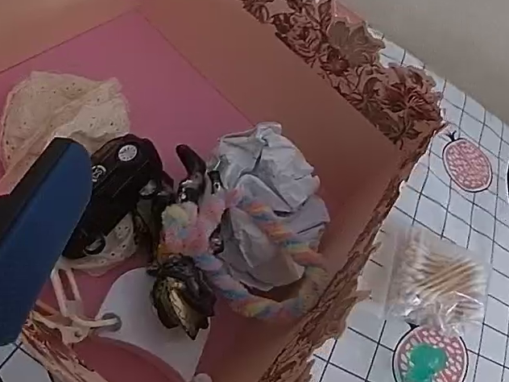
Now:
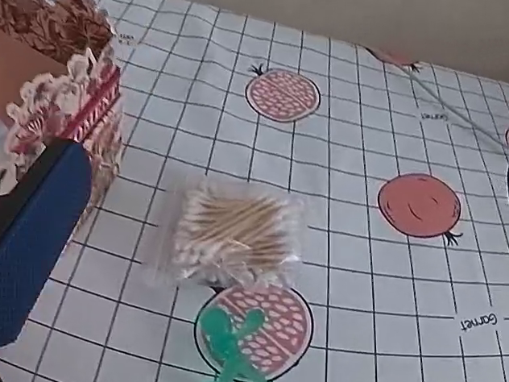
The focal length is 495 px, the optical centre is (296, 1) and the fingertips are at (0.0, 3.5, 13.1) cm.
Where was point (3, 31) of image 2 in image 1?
[305, 61]
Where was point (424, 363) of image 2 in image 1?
out of view
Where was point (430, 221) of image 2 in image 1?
out of view
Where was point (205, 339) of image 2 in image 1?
[400, 366]
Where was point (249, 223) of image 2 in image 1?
[457, 280]
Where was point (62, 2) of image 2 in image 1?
[397, 70]
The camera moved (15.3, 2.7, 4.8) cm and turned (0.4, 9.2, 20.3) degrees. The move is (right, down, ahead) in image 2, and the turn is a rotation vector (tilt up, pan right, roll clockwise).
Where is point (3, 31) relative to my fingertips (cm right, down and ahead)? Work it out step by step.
Same point in image 1: (305, 61)
Lens distortion: too large to triangulate
Depth ~ 27.0 cm
Right of the camera ~ -18.3 cm
Down from the camera ~ 1.9 cm
From the fingertips = (right, down, depth) - fingertips = (-18.3, 1.9, 27.0) - (0.0, 3.5, 13.1) = (-18.3, -1.6, 13.9) cm
Between the fingers? no
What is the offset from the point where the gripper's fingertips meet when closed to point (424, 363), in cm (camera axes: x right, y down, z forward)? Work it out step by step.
Same point in image 1: out of view, so can't triangulate
Depth ~ 22.8 cm
Right of the camera ~ 7.5 cm
Down from the camera ~ 21.3 cm
From the fingertips = (right, down, depth) - fingertips = (7.5, 21.3, 22.8) - (0.0, 3.5, 13.1) = (7.5, 17.8, 9.7) cm
Between the fingers? no
